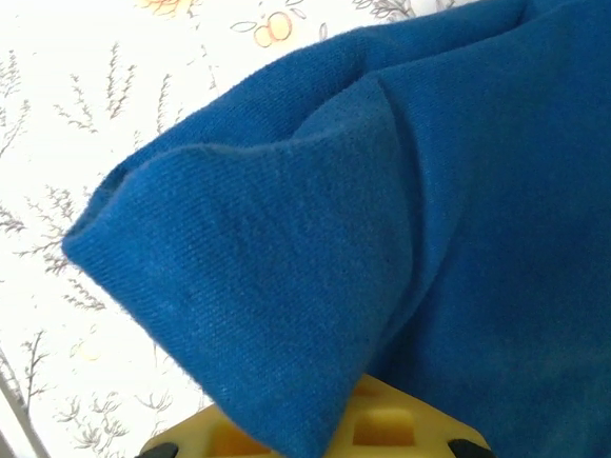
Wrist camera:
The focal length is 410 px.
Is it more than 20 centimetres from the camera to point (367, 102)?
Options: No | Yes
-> No
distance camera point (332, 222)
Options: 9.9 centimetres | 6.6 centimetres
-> 6.6 centimetres
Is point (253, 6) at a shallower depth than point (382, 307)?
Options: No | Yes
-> No
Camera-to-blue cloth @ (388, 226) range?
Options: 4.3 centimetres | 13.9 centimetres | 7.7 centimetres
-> 7.7 centimetres
